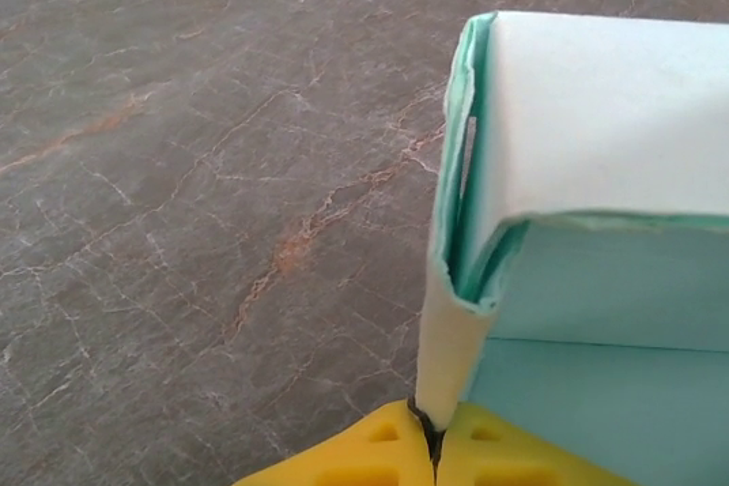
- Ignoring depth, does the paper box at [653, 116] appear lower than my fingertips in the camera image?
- no
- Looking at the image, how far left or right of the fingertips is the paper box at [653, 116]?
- right 2.7 centimetres
